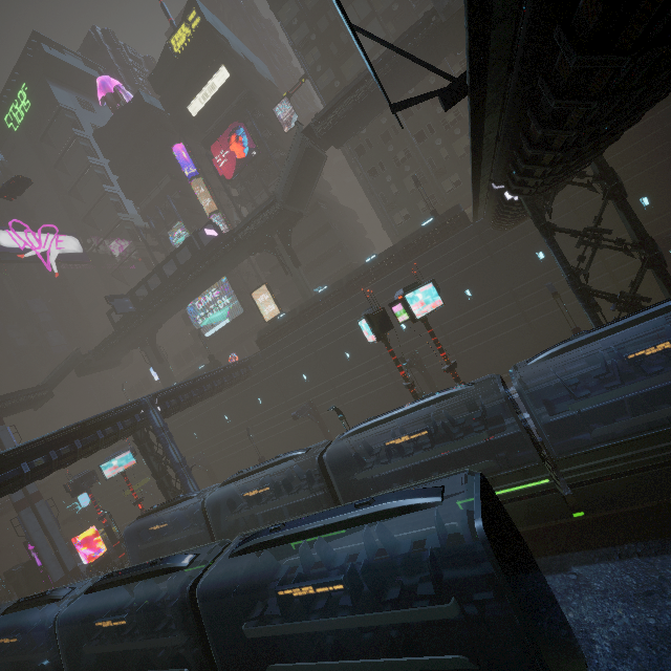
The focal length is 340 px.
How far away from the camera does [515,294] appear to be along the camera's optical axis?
2612 centimetres

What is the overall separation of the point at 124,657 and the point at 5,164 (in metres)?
106

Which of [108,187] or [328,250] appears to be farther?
[108,187]

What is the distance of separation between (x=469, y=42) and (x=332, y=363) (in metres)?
29.1

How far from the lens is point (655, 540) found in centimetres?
1018

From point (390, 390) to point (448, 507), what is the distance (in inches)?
744

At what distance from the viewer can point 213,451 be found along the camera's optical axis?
1639 inches

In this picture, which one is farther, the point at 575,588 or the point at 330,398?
the point at 330,398

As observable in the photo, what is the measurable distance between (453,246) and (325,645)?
84.6 ft

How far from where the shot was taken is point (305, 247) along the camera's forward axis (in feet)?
143

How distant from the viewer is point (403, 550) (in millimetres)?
8031

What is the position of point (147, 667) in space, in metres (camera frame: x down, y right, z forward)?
(11.34, -6.43, 11.47)

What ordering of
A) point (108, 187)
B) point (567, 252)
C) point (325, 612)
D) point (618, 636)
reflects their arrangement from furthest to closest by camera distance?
point (108, 187), point (567, 252), point (618, 636), point (325, 612)

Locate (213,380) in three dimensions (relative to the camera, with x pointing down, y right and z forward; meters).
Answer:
(4.22, -11.57, 31.78)

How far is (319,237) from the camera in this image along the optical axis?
4412cm

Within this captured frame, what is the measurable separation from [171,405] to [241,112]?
38.5 m

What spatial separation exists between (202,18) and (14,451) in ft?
175

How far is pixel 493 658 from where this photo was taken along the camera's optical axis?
22.9 ft

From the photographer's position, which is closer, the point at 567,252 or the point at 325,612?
the point at 325,612

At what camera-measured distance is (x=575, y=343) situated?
11.0 metres

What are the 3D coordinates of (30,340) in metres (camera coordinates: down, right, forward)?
(1.03, -66.50, 73.25)

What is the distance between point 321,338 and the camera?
109ft

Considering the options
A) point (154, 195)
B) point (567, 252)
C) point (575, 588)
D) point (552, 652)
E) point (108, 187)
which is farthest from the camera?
point (108, 187)
